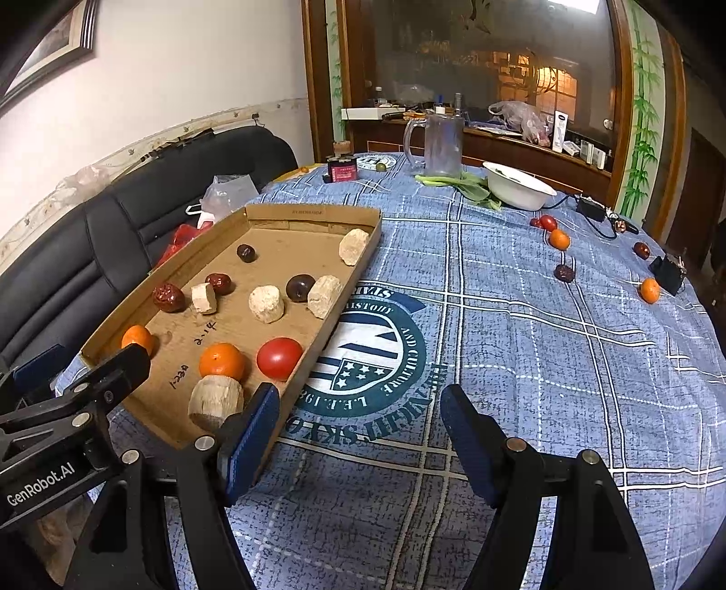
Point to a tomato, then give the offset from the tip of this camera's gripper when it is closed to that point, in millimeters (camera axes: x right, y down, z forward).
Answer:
(548, 222), offset (293, -178, 214)

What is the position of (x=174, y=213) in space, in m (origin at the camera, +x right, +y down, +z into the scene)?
(-0.715, -0.387, 0.863)

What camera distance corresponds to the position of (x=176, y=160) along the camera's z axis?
2.772ft

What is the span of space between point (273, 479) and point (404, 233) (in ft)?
0.991

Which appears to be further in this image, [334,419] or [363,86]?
[363,86]

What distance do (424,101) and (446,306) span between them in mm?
1267

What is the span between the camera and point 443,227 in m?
0.340

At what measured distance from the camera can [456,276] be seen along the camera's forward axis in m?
0.266

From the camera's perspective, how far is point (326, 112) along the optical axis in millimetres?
1254

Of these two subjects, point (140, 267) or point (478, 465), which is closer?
point (478, 465)

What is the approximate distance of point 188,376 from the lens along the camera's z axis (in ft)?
0.604

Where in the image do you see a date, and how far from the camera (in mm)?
(565, 272), 258 mm

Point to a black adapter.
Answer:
(669, 272)

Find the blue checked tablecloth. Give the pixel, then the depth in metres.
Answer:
(522, 341), 0.204 metres

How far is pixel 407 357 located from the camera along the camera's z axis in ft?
0.658

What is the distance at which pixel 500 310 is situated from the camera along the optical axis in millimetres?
231

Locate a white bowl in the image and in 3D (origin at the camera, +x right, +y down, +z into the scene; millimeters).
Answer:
(517,186), at (262, -208, 370)

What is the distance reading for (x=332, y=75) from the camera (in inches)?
43.60

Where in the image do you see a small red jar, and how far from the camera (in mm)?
(343, 170), 478 mm

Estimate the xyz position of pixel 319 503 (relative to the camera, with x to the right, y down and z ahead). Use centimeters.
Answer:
(-2.1, 10.2, 12.3)

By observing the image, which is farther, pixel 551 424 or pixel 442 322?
pixel 442 322

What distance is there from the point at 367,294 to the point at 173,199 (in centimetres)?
104.1

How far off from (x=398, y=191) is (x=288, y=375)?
1.307ft
